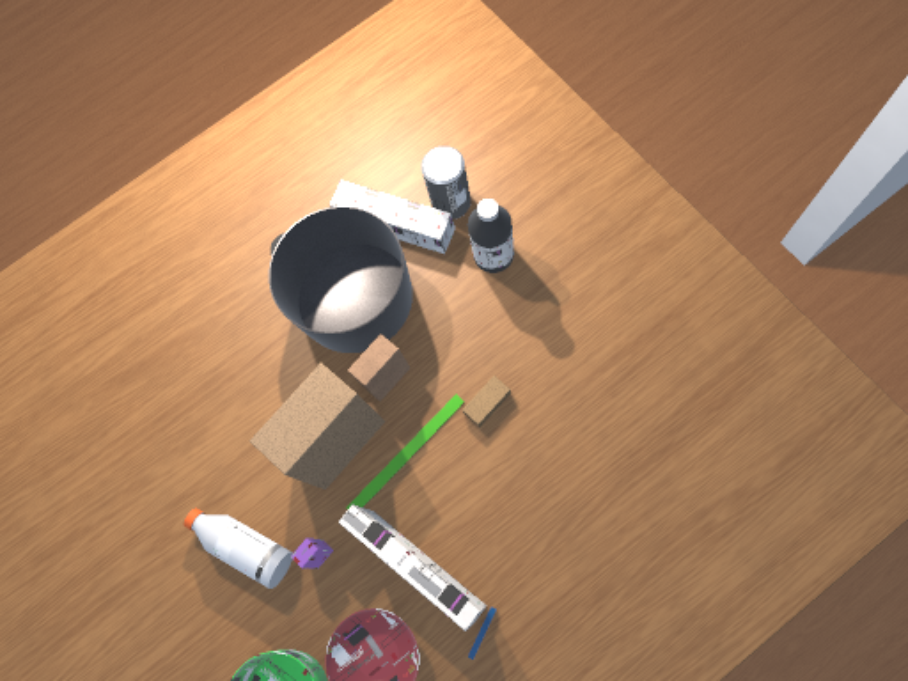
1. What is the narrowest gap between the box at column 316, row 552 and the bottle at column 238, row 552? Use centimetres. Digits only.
1.8
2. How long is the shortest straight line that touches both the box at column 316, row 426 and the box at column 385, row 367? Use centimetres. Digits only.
1.7
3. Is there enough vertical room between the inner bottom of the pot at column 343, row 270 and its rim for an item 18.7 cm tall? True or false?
False.
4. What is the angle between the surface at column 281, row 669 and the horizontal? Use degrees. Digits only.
0
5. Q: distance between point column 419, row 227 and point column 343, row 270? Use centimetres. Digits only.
14.9
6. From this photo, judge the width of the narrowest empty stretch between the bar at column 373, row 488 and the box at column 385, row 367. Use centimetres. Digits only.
7.8
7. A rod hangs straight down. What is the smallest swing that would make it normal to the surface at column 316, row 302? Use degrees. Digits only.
0
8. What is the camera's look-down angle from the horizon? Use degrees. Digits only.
71
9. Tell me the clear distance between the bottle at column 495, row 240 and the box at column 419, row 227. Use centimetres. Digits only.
4.3
